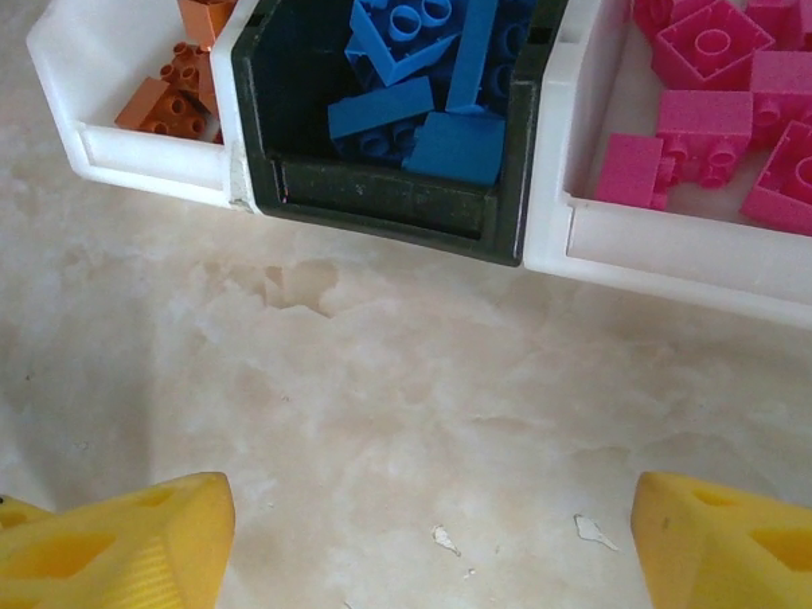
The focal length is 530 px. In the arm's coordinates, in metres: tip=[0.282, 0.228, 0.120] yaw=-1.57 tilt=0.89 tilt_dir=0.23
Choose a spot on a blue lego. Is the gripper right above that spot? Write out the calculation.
Blue lego: at (459, 147)
Going straight down, the gripper lands at: (514, 514)
Offset right in the picture ≈ -0.007 m
Offset up in the picture ≈ 0.136 m
Picture right, in the arm's axes = (cos(yaw), sin(yaw)) = (cos(-1.57), sin(-1.57)) = (0.001, -1.000)
Picture up, in the arm's axes = (-sin(yaw), cos(yaw)) = (1.000, 0.001)
Move = offset right × picture right + offset up × picture up = -0.007 × (0.001, -1.000) + 0.136 × (1.000, 0.001) = (0.136, 0.007) m
Goal = tip + move = (0.282, 0.228) + (0.136, 0.007) = (0.418, 0.235) m
Distance to move = √(0.136² + 0.007²) = 0.136 m
Lined up (within 0.02 m)? 0.136 ≥ 0.02, so no
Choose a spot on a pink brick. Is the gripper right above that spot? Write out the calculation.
Pink brick: at (706, 127)
Going straight down, the gripper lands at: (514, 514)
Offset right in the picture ≈ 0.083 m
Offset up in the picture ≈ 0.126 m
Picture right, in the arm's axes = (cos(yaw), sin(yaw)) = (cos(-1.57), sin(-1.57)) = (0.001, -1.000)
Picture up, in the arm's axes = (-sin(yaw), cos(yaw)) = (1.000, 0.001)
Move = offset right × picture right + offset up × picture up = 0.083 × (0.001, -1.000) + 0.126 × (1.000, 0.001) = (0.126, -0.083) m
Goal = tip + move = (0.282, 0.228) + (0.126, -0.083) = (0.408, 0.145) m
Distance to move = √(0.126² + (-0.083)²) = 0.151 m
Lined up (within 0.02 m)? 0.151 ≥ 0.02, so no
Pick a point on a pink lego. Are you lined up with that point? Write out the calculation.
Pink lego: at (804, 192)
Going straight down, the gripper lands at: (514, 514)
Offset right in the picture ≈ 0.111 m
Offset up in the picture ≈ 0.101 m
Picture right, in the arm's axes = (cos(yaw), sin(yaw)) = (cos(-1.57), sin(-1.57)) = (0.001, -1.000)
Picture up, in the arm's axes = (-sin(yaw), cos(yaw)) = (1.000, 0.001)
Move = offset right × picture right + offset up × picture up = 0.111 × (0.001, -1.000) + 0.101 × (1.000, 0.001) = (0.101, -0.111) m
Goal = tip + move = (0.282, 0.228) + (0.101, -0.111) = (0.383, 0.117) m
Distance to move = √(0.101² + (-0.111)²) = 0.150 m
Lined up (within 0.02 m)? 0.150 ≥ 0.02, so no
